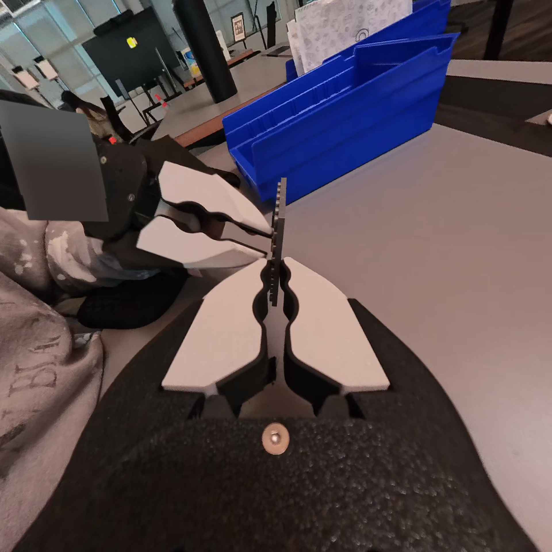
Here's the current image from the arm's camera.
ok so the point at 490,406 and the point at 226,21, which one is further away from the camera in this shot The point at 226,21.
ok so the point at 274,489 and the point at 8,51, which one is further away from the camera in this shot The point at 8,51.
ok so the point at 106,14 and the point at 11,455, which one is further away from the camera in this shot The point at 106,14.
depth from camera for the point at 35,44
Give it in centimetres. Around 426 cm.
